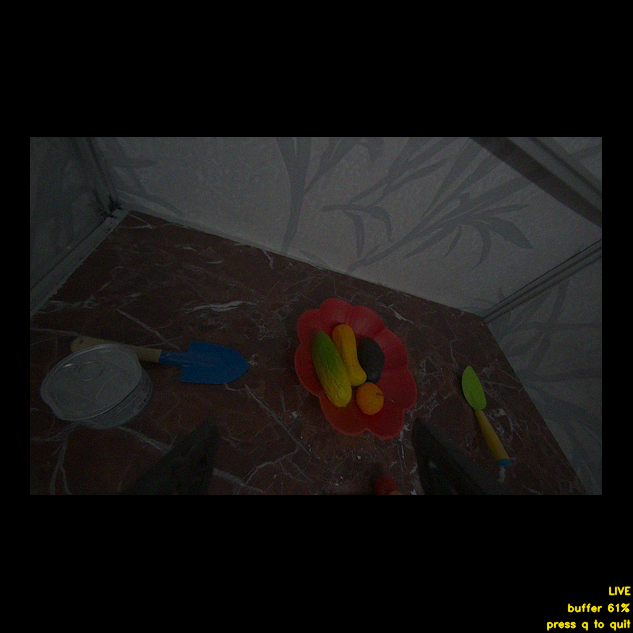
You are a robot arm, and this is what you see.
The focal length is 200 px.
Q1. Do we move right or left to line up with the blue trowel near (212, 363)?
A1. left

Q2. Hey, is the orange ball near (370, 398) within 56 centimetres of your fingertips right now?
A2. yes

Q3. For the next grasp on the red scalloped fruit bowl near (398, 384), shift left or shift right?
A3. right

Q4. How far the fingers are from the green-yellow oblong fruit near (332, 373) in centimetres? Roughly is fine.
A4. 25 centimetres

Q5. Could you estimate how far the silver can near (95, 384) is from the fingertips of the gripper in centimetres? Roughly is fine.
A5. 26 centimetres

